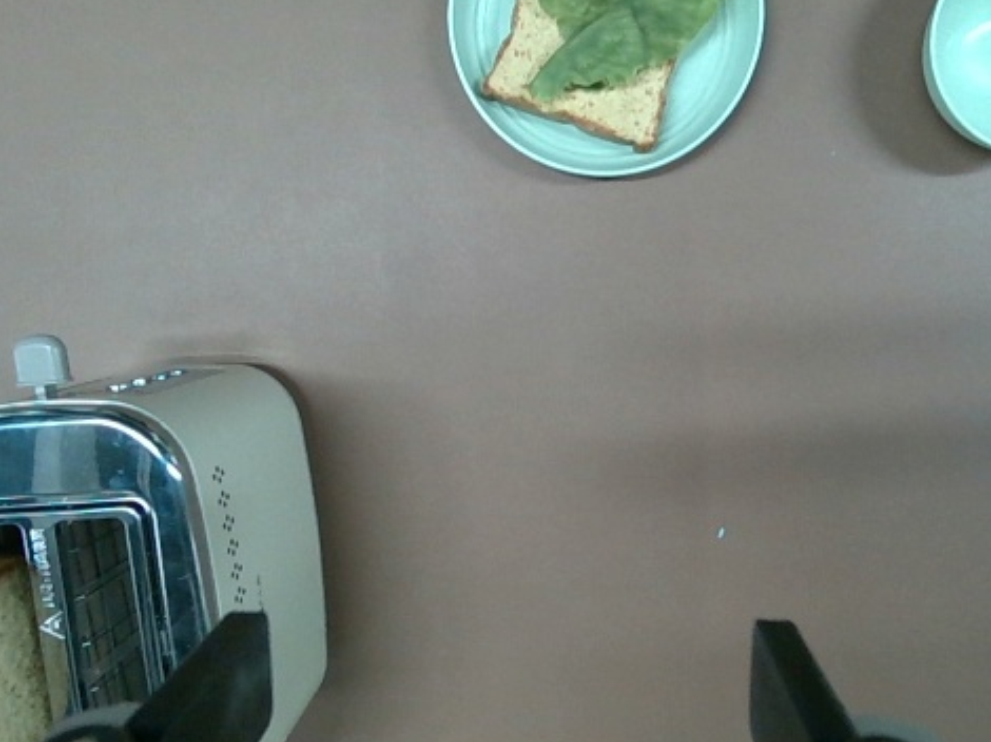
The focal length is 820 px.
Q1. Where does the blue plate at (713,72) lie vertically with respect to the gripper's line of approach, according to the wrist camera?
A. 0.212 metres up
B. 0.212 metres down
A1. A.

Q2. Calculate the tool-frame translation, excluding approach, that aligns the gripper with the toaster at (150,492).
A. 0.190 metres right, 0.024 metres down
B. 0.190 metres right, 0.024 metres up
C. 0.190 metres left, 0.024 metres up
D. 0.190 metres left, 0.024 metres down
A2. D.

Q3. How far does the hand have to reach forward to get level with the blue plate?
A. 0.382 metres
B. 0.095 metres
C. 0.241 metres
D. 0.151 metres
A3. A.

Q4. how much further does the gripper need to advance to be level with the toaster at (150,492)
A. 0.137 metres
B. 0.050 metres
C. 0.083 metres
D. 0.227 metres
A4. D.

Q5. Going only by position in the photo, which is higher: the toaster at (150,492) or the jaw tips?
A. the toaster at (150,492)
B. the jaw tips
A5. A.

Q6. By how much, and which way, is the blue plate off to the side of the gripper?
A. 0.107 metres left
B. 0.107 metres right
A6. B.

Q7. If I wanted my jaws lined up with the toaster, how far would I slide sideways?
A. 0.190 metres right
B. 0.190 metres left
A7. B.

